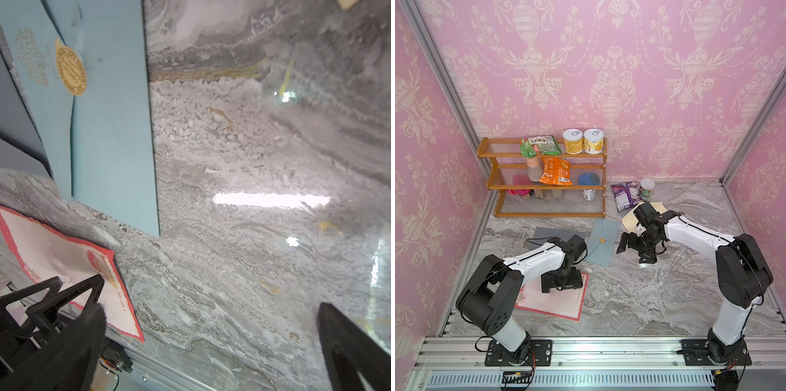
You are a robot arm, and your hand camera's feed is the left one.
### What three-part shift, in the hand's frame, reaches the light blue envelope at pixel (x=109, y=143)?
About 0.071 m left, 0.048 m up and 0.087 m forward.

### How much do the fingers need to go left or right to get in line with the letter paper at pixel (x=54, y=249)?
Probably 0.210 m left.

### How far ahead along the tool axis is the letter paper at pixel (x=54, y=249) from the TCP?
It's 0.167 m.

